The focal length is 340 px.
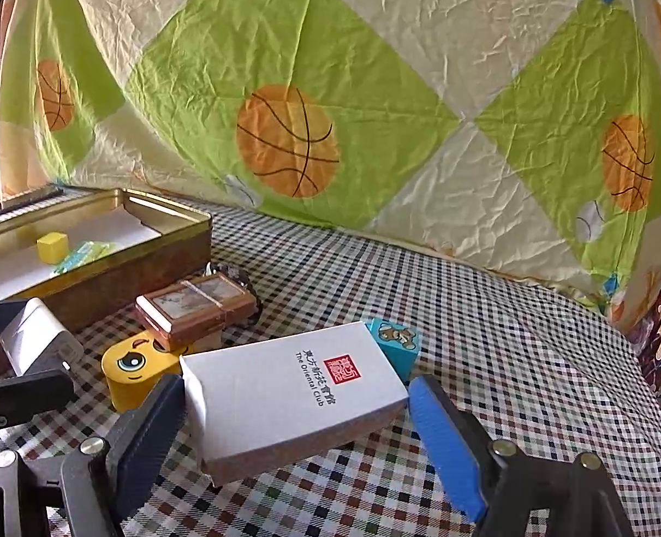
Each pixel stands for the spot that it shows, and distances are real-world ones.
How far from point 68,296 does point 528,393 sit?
15.26 inches

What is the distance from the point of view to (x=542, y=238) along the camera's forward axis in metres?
0.436

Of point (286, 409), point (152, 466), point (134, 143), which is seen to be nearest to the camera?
point (152, 466)

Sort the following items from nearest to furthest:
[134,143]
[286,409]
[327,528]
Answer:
[286,409] < [327,528] < [134,143]

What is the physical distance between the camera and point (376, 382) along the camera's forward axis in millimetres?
116

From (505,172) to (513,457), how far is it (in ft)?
1.444

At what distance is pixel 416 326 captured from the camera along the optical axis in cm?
31.2

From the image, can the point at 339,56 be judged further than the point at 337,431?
Yes

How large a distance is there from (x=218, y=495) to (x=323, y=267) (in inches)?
11.46

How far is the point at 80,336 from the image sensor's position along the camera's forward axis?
20.1cm

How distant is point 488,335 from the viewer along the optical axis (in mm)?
327

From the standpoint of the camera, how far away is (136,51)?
0.396 metres

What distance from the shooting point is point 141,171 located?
0.509m

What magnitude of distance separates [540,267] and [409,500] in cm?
43.5

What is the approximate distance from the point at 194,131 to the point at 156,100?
0.303 ft

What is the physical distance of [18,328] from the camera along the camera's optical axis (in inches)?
4.50

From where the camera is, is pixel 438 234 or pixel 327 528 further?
pixel 438 234

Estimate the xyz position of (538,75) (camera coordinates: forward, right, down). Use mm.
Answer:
(349, 302, -275)

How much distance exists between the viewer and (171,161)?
498mm

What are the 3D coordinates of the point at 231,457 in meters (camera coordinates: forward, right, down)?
(0.085, -0.028, 0.056)

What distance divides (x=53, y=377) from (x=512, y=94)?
539 mm

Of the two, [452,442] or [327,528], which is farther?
[327,528]

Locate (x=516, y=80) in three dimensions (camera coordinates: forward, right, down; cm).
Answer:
(36.1, 26.5, -26.2)
